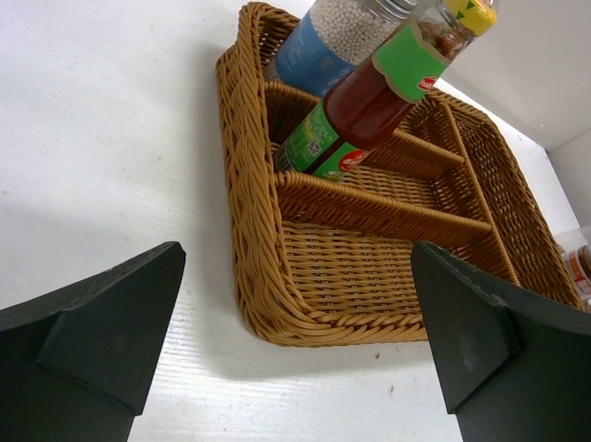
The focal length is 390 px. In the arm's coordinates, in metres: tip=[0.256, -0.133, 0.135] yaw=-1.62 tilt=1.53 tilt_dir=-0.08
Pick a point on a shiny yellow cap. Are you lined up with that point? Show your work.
Shiny yellow cap: pixel (466, 1)
Going straight down, the gripper lands at: (180, 338)
Gap right in the image ≈ 0.054 m
Gap up in the image ≈ 0.131 m
Image right, in the arm's axes = (cos(yaw), sin(yaw)) = (cos(-1.62), sin(-1.62)) = (-0.049, -0.999)
Image up, in the arm's axes = (-sin(yaw), cos(yaw)) = (0.999, -0.049)
Move = gap right × image right + gap up × image up = 0.054 × (-0.049, -0.999) + 0.131 × (0.999, -0.049) = (0.128, -0.060) m
Goal = tip + move = (0.256, -0.133) + (0.128, -0.060) = (0.384, -0.193) m
Distance to move = √(0.128² + (-0.060)²) = 0.141 m
Lined up (within 0.02 m)? 0.141 ≥ 0.02, so no
